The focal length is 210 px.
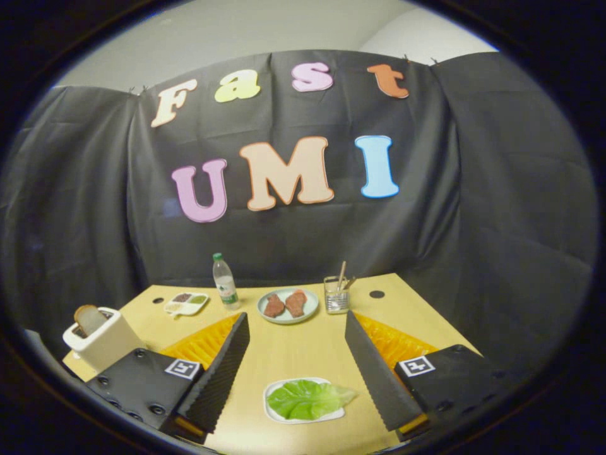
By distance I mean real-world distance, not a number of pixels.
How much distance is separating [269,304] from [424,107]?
4.079ft

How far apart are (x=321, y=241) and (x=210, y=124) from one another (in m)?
0.814

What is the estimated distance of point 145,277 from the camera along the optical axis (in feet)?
2.852

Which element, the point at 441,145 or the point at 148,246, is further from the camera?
the point at 148,246

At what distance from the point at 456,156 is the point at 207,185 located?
1.193m

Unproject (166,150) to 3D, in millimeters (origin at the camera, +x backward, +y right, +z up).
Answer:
(-803, -674, 447)

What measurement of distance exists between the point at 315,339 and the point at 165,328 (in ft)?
1.597

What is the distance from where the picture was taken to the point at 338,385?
0.303 metres

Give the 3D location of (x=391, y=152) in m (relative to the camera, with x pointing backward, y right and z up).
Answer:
(-0.814, 0.395, 0.388)

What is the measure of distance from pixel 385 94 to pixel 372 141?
1.117ft

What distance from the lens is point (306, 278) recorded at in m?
0.921

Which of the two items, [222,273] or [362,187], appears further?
[362,187]

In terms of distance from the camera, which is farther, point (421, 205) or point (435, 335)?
point (421, 205)

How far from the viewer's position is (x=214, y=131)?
0.798m

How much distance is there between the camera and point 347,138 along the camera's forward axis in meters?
0.807

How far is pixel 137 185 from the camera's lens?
2.695 ft

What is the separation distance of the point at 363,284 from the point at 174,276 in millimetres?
927

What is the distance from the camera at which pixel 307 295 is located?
2.303 ft

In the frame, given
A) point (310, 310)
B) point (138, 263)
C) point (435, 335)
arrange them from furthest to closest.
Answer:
point (138, 263), point (310, 310), point (435, 335)

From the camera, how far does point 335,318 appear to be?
0.577 m

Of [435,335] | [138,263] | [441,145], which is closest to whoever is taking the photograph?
[435,335]

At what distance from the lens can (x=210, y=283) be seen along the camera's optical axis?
2.991 feet

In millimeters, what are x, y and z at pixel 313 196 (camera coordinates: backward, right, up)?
(-852, 43, 149)
